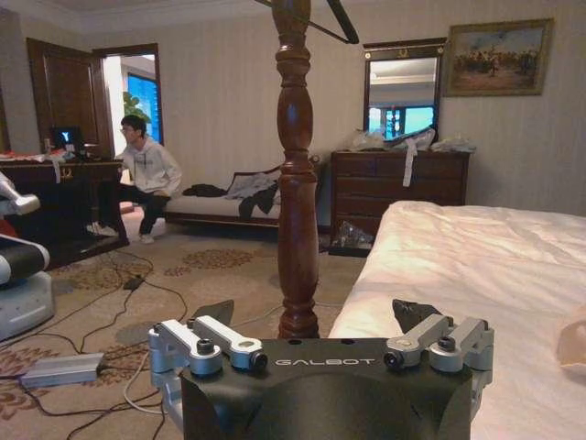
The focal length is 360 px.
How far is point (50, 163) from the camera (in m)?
2.629
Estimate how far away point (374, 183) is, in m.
3.265
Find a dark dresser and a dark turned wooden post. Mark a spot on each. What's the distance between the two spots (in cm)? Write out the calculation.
Dark dresser: at (367, 178), depth ≈ 327.3 cm
Dark turned wooden post: at (298, 225), depth ≈ 81.2 cm
Gap in the image plane ≈ 78.9 cm
Depth gap = 327.3 − 81.2 = 246.1 cm
Total distance = √(gap in the image plane² + depth gap²) = √(78.9² + 246.1²) = 258.4 cm
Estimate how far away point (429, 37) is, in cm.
334.9
